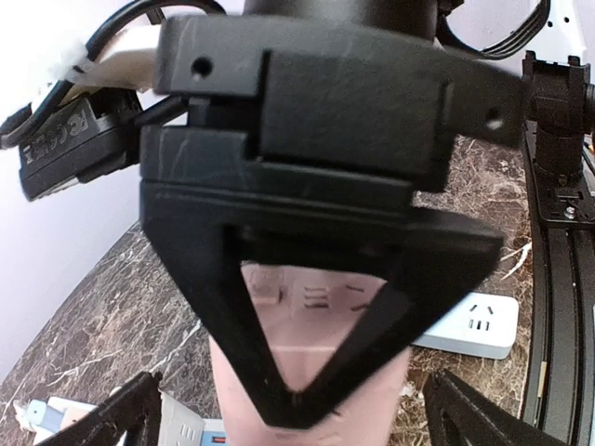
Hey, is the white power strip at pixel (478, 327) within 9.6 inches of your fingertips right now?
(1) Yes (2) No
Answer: (1) Yes
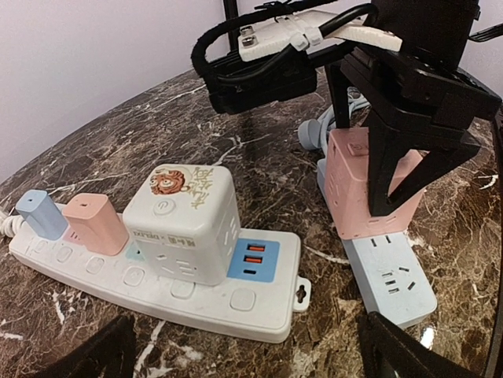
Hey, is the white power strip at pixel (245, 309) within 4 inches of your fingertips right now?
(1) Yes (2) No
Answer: (1) Yes
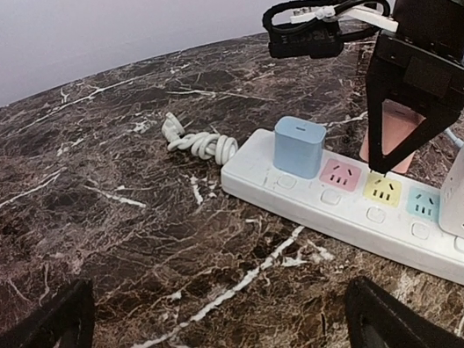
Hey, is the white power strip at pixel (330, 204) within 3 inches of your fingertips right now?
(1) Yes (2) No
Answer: (2) No
